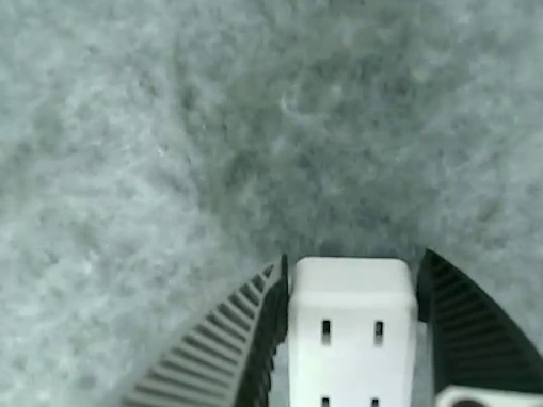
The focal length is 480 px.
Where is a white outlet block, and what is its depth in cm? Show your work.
Pixel: (352, 306)
Endpoints: (289, 349), (414, 349)
Apparent size = 414 - 289 = 125 px
True size ~ 2.9 cm
Depth = focal length * true size / apparent size = 480 * 2.9 / 125 = 11.1 cm
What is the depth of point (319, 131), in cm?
12.3
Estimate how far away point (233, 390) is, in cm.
8.1
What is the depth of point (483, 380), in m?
0.082
